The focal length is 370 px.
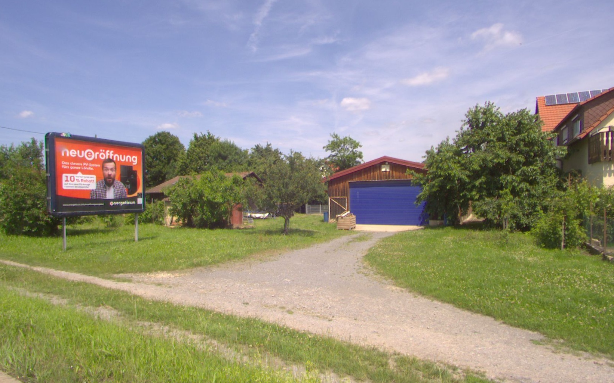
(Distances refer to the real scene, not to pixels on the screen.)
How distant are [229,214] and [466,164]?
13.8m

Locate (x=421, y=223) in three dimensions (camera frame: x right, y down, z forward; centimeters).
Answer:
(822, 219, 2680)

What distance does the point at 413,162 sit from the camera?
1044 inches

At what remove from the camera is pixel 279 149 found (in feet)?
216

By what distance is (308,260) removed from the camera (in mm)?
12140

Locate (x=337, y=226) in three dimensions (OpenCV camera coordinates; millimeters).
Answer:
(2084, 2363, 25779)

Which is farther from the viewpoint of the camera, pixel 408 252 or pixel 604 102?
pixel 604 102

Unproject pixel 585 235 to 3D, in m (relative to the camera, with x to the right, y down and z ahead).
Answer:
(8.92, 1.39, 12.24)

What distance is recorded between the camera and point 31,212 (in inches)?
653

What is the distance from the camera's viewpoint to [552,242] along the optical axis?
12.9 m

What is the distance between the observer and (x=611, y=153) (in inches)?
613

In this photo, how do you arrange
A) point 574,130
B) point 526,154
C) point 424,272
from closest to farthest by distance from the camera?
point 424,272 < point 526,154 < point 574,130

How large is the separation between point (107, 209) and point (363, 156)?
1965 inches

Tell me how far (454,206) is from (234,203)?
42.0 feet

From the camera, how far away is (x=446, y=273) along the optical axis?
29.0 ft

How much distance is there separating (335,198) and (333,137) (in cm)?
3459

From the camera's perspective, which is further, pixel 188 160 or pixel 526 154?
pixel 188 160

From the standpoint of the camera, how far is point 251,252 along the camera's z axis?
13.7 meters

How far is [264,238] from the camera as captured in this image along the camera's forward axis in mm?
16971

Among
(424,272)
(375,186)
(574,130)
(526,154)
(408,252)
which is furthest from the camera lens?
(375,186)

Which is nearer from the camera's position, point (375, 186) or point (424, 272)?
point (424, 272)

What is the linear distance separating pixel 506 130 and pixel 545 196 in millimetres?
3699

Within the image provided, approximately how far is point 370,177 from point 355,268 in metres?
18.3
